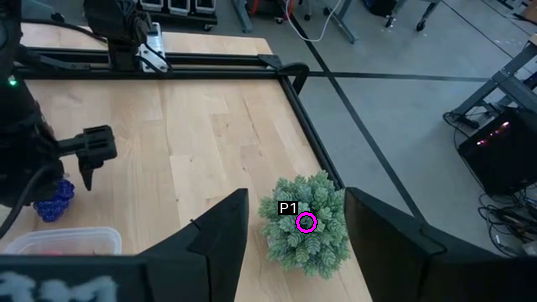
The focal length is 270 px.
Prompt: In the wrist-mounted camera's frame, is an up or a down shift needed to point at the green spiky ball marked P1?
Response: Down

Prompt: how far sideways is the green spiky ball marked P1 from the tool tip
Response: Right 3.8 cm

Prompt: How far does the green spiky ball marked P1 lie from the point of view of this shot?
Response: 36.6 cm

